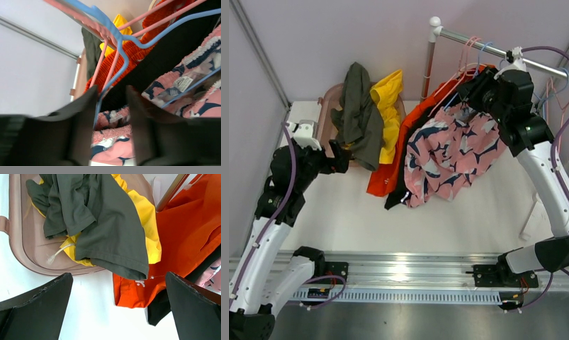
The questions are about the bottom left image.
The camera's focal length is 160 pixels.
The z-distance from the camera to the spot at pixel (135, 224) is 32 cm.
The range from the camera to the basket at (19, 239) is 33 cm.
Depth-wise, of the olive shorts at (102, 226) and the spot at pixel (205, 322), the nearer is the spot at pixel (205, 322).
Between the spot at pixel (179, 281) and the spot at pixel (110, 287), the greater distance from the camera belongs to the spot at pixel (110, 287).
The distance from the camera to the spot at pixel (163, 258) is 40 cm.
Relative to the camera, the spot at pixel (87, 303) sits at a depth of 40 cm.
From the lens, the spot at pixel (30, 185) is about 44 cm away.
